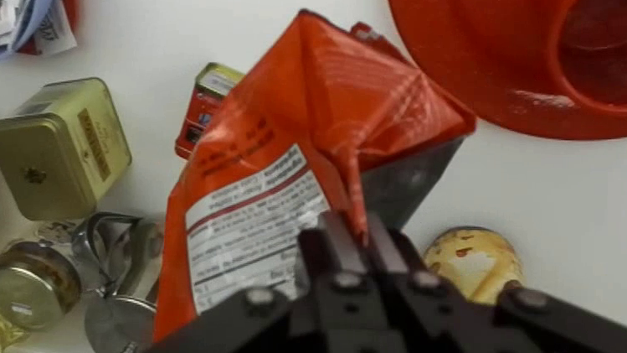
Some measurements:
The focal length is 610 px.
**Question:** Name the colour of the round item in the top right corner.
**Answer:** It is red.

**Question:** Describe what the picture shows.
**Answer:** A black gripper is at an orange packet with a printed white label, above a white surface with a tin, a jar, metalware and a large round red item around it.

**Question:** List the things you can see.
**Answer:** There is an orange packet with a white label, a square olive tin, a glass jar with a metal lid, a metal container, a small red and yellow item, a round red item, a round yellowish item and the black gripper.

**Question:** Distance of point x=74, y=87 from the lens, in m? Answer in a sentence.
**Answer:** Point x=74, y=87 appears at a camera distance of 0.494 m.

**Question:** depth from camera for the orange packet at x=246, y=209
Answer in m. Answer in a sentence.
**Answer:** The orange packet at x=246, y=209 is at a depth of 0.178 m.

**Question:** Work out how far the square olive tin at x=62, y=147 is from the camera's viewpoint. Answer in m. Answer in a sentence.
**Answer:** In this image, the depth of the square olive tin at x=62, y=147 is roughly 0.444 m.

